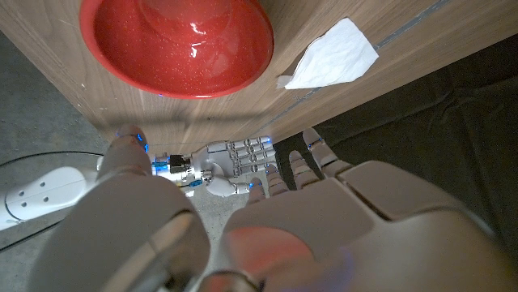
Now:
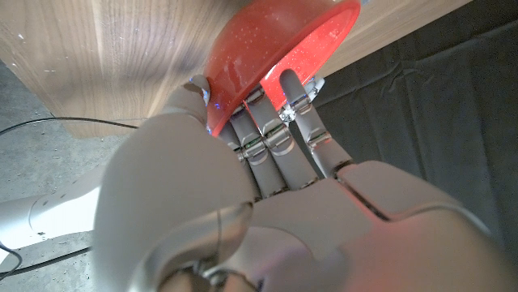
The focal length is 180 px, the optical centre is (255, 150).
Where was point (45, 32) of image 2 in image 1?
[100, 81]
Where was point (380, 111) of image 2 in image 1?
[430, 145]
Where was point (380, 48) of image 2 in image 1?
[426, 74]
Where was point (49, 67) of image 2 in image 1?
[103, 107]
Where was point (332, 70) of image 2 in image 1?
[367, 98]
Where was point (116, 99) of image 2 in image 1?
[155, 129]
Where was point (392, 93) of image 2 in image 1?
[445, 125]
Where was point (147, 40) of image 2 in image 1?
hidden
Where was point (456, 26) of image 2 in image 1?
out of view
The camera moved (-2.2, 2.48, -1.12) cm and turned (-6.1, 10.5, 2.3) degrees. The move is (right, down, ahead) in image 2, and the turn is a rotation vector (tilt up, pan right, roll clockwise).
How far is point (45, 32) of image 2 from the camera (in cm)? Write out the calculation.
Same point in image 1: (100, 81)
Lens distortion: small, but non-square pixels can throw off triangulation
Estimated depth: about 22.4 cm
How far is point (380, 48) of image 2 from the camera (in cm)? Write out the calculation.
Same point in image 1: (426, 74)
Lens distortion: small, but non-square pixels can throw off triangulation
Estimated depth: about 49.3 cm
